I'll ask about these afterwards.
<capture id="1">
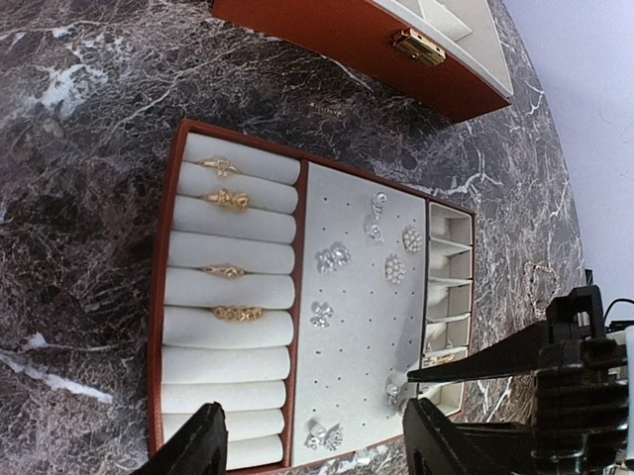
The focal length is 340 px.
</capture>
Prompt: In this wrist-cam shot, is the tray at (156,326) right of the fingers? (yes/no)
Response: No.

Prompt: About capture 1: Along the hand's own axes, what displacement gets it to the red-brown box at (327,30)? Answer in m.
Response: right by 0.008, up by 0.128, forward by 0.146

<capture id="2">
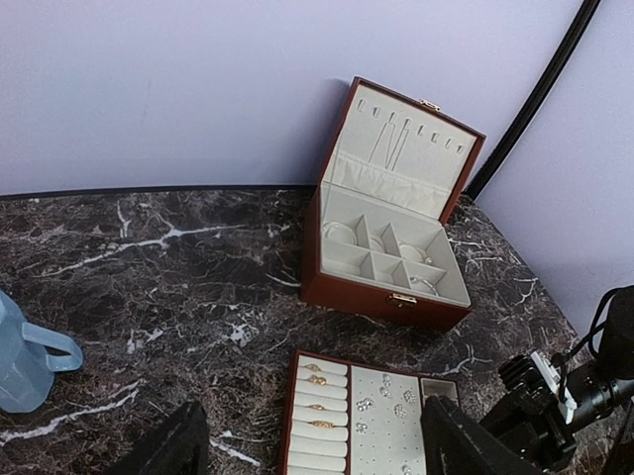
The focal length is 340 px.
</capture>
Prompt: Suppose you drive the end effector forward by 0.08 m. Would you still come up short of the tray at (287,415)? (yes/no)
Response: Yes.

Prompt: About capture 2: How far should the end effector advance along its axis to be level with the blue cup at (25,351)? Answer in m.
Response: 0.071

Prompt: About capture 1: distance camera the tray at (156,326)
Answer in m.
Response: 0.116

